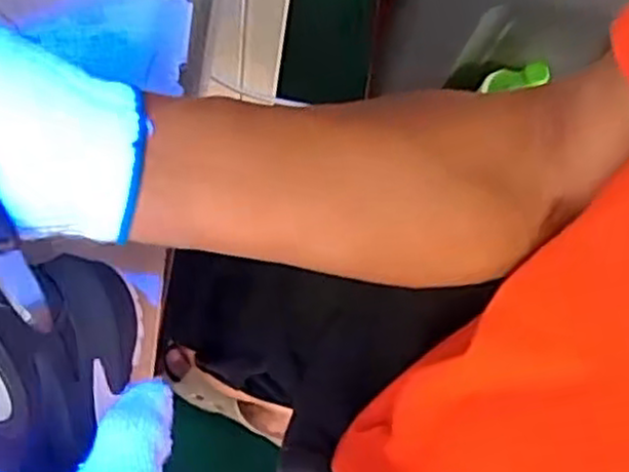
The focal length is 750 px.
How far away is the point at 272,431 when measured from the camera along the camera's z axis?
1016 millimetres

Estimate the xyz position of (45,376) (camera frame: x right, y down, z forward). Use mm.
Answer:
(-115, 60, 306)

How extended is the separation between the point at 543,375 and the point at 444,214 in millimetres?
85

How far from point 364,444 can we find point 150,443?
0.227 m

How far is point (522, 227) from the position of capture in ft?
1.254

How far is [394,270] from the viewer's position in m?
0.386

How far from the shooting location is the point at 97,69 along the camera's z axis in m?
0.455

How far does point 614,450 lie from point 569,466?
0.088 ft

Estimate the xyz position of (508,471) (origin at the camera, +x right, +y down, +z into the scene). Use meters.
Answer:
(0.088, 0.111, 0.362)

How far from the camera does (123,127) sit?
1.039 ft

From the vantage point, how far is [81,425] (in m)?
0.304

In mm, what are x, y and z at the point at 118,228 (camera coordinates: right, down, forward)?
(-88, -3, 328)

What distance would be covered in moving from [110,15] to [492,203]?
0.258 m

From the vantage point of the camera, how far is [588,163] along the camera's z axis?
36.6 centimetres

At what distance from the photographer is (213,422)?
109.5 centimetres

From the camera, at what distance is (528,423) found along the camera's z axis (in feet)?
1.164
